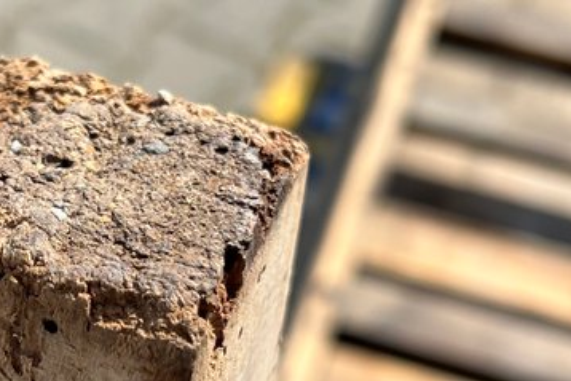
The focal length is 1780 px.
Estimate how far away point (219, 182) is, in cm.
78.7
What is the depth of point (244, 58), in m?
1.787
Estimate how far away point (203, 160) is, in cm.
79.1
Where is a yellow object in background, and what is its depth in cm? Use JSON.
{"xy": [287, 93], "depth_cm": 174.2}
